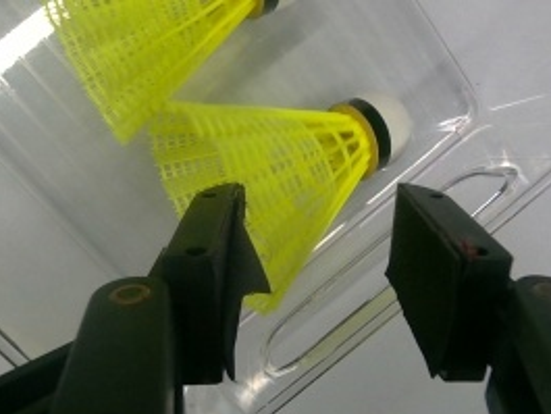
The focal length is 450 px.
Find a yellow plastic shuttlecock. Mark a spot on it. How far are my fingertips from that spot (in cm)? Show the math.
Where the fingertips would meet: at (315, 230), depth ≈ 10.8 cm
Yellow plastic shuttlecock: at (300, 154), depth ≈ 13.4 cm
Ahead = object depth - fingertip depth = 13.4 - 10.8 = 2.6 cm
Right of the fingertips ≈ -0.3 cm
Down from the fingertips ≈ -2.4 cm
Distance = √(ahead² + right² + down²) = √(2.6² + (-0.3)² + (-2.4)²) = 3.6 cm
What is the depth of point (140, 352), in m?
0.064
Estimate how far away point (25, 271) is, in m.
0.165
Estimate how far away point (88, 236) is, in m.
0.166
